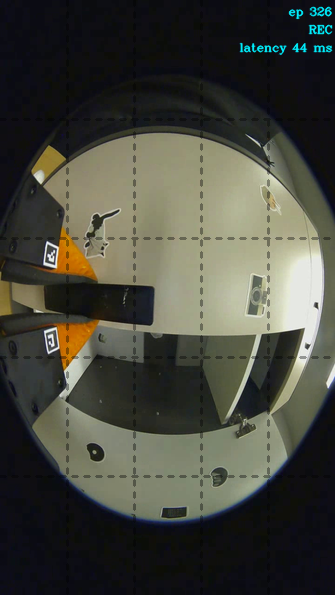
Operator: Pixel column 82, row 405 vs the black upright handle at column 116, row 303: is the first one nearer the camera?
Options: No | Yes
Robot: No
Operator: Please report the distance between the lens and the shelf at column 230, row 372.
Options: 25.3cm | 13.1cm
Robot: 25.3cm
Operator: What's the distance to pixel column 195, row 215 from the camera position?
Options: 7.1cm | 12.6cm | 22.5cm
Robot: 12.6cm
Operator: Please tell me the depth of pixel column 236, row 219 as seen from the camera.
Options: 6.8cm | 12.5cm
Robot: 12.5cm
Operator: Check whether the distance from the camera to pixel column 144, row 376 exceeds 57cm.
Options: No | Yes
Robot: No
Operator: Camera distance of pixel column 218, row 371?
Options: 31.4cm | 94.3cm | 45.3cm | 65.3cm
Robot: 31.4cm
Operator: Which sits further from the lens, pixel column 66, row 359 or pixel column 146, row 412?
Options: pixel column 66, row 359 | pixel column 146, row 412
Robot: pixel column 146, row 412
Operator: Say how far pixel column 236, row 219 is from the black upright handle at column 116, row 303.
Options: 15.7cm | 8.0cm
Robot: 15.7cm
